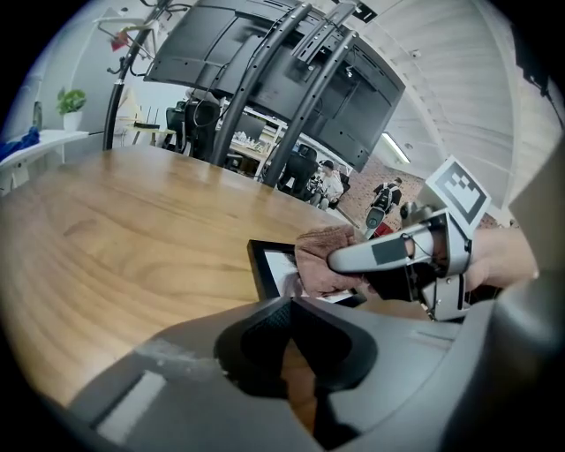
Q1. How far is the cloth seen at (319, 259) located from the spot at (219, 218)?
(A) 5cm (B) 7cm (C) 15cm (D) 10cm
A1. C

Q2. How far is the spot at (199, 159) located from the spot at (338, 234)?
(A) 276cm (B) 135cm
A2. B

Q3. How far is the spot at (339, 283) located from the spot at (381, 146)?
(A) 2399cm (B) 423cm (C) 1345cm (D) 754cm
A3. B

